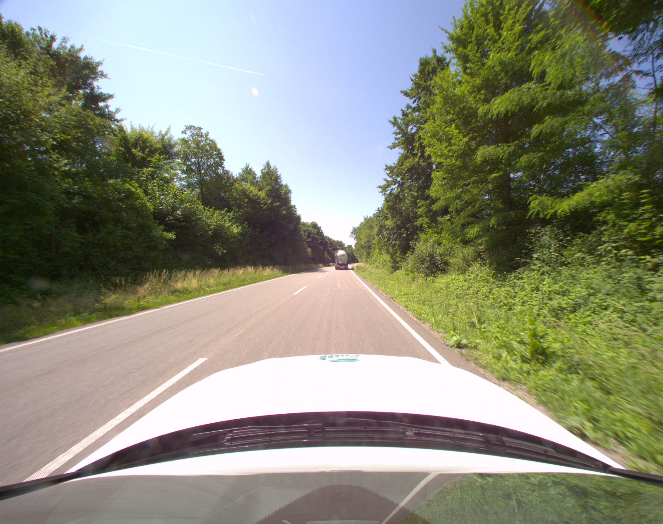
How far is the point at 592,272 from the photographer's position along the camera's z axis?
624 centimetres

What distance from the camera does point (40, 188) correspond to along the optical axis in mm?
8896

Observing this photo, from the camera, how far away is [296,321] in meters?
6.46

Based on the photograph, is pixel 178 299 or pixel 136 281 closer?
pixel 178 299

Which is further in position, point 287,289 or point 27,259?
point 287,289

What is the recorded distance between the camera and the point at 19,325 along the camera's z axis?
5.87 meters

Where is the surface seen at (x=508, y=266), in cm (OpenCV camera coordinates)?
(678, 25, 977)

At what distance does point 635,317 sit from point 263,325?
733 cm

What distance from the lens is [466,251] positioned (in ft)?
43.6

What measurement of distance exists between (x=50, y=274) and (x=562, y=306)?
1702 cm

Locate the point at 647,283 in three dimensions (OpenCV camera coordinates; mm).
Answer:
(6226, 448, 4959)

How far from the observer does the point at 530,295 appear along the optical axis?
707 centimetres

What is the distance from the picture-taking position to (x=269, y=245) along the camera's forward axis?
124 ft

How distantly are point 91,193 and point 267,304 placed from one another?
9.53 meters

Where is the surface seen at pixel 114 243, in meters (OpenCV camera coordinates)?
(-10.77, -0.83, 12.04)

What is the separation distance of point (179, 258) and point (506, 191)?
68.4 ft

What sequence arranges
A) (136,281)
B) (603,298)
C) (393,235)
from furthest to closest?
(393,235)
(136,281)
(603,298)

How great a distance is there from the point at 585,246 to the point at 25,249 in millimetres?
18213

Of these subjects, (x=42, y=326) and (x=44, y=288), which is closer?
(x=42, y=326)

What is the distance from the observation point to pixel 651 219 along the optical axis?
18.6 ft

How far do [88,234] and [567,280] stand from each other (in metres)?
19.4

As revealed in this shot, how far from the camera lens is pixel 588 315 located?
523cm

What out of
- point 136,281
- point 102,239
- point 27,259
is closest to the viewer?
point 27,259
